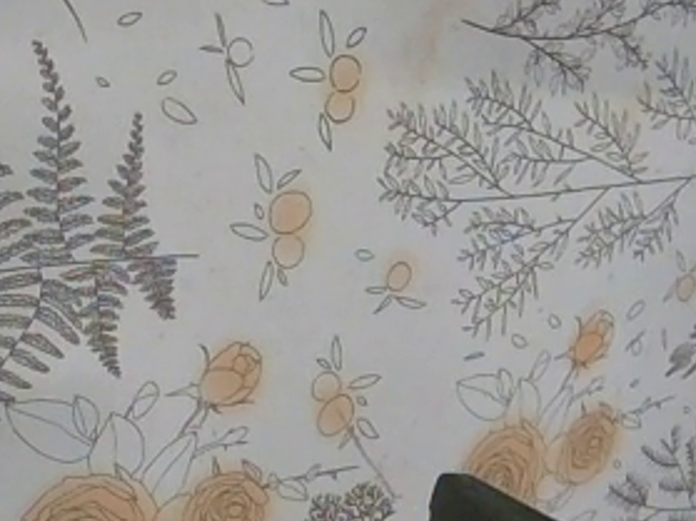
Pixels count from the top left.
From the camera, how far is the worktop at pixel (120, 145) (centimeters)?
Around 21.8 cm.
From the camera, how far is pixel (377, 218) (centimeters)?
Around 27.0 cm.
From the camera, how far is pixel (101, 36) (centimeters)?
Around 21.1 cm.
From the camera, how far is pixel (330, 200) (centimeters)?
Around 25.9 cm.
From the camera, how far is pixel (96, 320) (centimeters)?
Around 22.2 cm.
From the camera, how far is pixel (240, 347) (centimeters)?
Around 25.0 cm.
